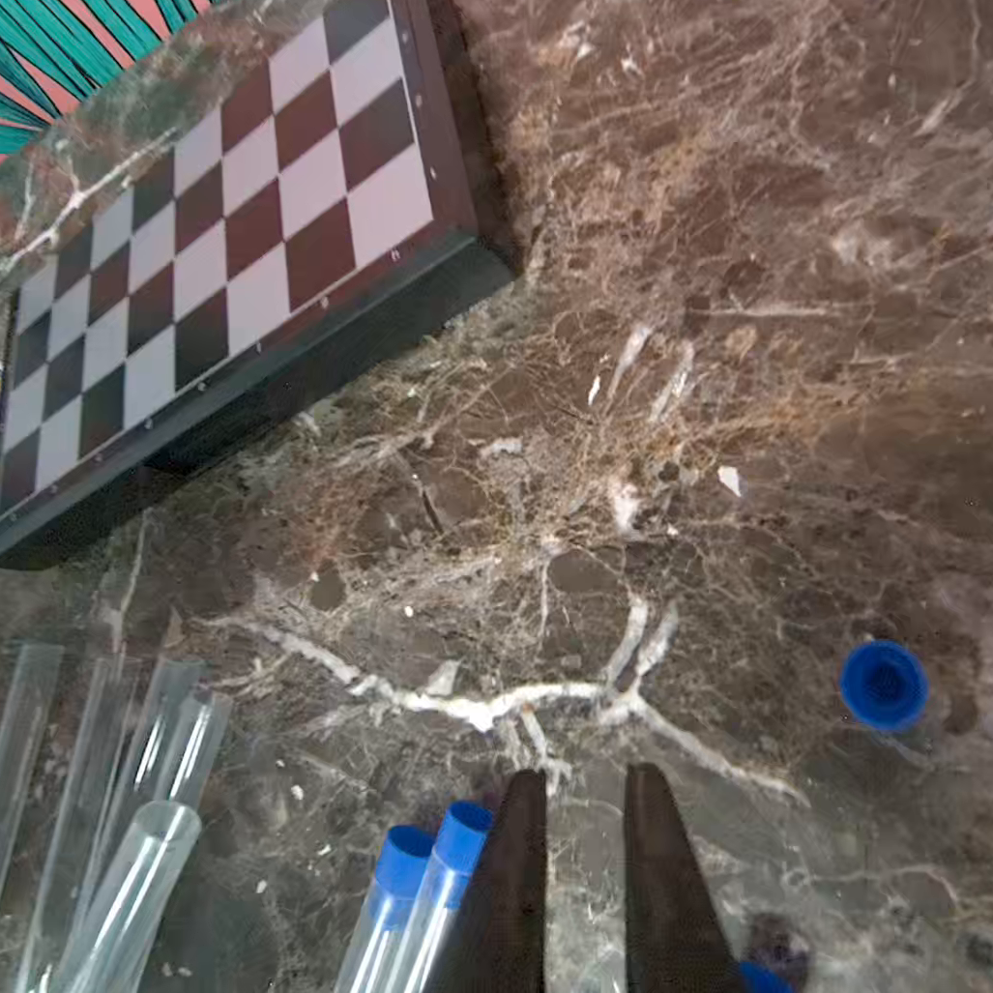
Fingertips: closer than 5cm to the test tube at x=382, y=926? Nope
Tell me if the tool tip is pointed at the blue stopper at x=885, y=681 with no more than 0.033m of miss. Nope
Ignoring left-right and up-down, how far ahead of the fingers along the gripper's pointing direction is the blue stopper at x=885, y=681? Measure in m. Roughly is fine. 0.03m forward.
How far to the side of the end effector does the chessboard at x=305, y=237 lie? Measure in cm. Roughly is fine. Something like 10cm left.
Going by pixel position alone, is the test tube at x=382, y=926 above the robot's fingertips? Nope.
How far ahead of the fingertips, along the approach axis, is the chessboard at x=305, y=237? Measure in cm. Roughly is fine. Around 18cm to go.
